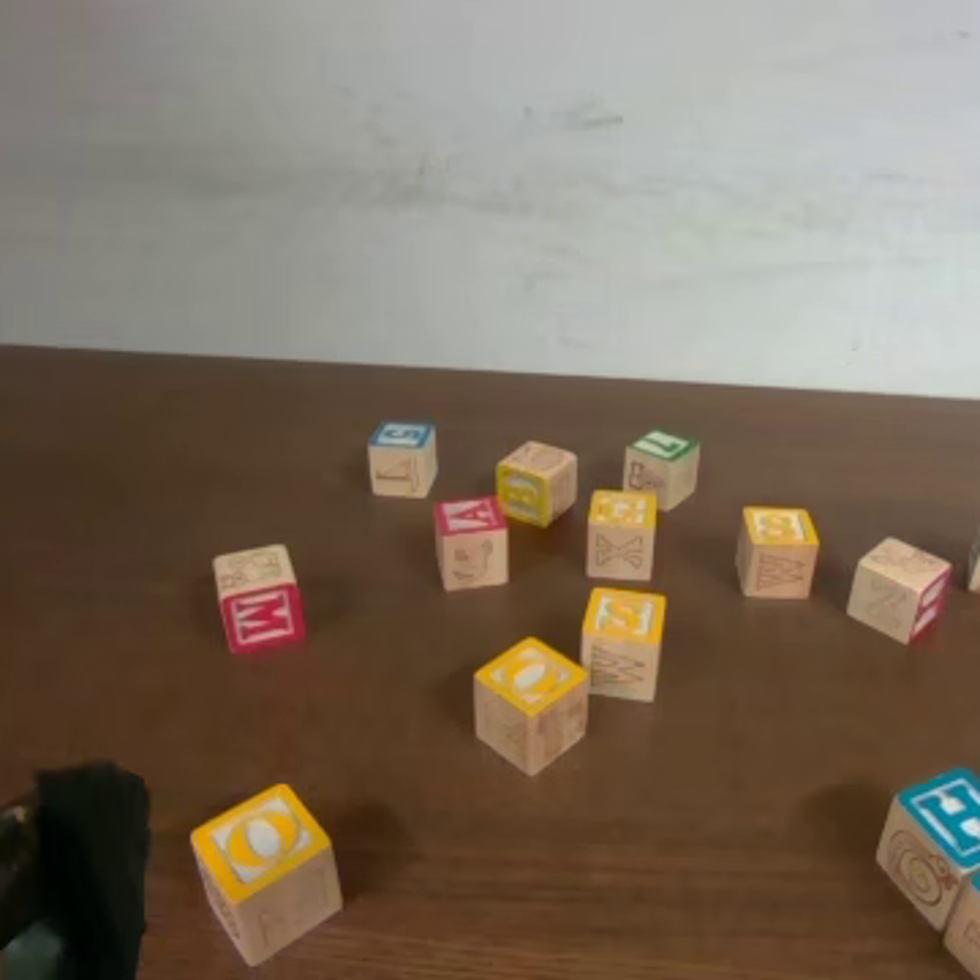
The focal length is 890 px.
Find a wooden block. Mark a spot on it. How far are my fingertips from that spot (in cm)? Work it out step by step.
Where the fingertips would meet: pixel (573, 804), depth ≈ 9.5 cm
Wooden block: pixel (529, 692), depth ≈ 30.9 cm
Forward = object depth − fingertip depth = 30.9 − 9.5 = 21.4 cm
Right of the fingertips ≈ -1.8 cm
Down from the fingertips ≈ 3.6 cm
Straight-line distance = √(forward² + right² + down²) = √(21.4² + (-1.8)² + 3.6²) = 21.8 cm
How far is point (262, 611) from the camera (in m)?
0.363
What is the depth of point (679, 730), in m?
0.338
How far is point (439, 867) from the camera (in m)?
0.282
